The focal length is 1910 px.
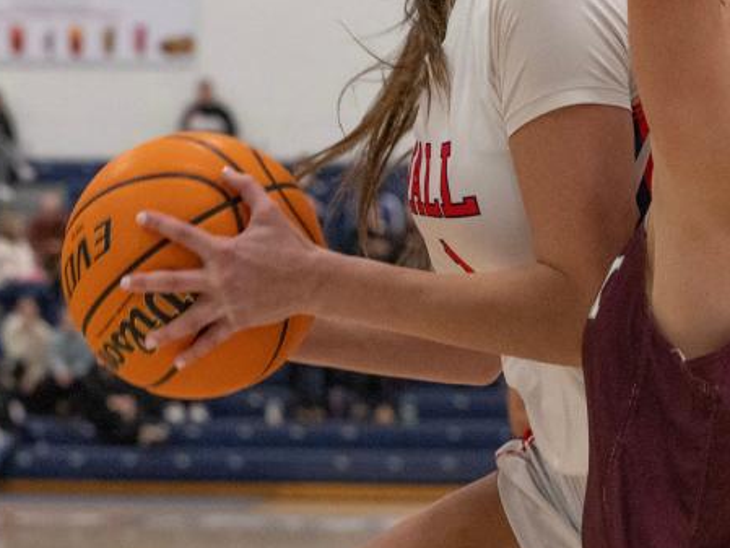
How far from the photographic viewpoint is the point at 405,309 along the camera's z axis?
7.90ft

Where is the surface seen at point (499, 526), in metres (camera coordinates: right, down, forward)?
(0.21, 0.38, 2.94)

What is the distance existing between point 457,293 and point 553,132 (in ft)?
0.82

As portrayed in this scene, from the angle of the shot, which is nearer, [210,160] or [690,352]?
[690,352]

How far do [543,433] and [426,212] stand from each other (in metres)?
0.38

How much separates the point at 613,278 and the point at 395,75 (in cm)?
82

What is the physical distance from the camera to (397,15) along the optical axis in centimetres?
1865

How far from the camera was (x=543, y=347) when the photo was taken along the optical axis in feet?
8.12

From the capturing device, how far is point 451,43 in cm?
280

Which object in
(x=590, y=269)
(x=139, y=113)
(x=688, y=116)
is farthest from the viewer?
(x=139, y=113)

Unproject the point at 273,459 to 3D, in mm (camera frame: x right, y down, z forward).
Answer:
(-666, 1354, 14009)

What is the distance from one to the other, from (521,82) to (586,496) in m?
0.56

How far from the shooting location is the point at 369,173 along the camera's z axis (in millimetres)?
3158

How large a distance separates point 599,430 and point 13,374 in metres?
12.5

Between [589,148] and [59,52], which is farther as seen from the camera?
[59,52]

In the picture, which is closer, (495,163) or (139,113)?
(495,163)

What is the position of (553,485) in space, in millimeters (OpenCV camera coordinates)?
(281, 316, 2876)

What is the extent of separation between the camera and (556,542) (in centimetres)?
285

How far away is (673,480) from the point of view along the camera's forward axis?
2.18 m

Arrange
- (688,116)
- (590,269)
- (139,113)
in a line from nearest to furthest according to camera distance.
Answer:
1. (688,116)
2. (590,269)
3. (139,113)

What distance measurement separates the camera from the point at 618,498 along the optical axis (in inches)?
87.5

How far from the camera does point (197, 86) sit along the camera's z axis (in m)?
18.9

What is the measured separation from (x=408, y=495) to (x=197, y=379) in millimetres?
11097
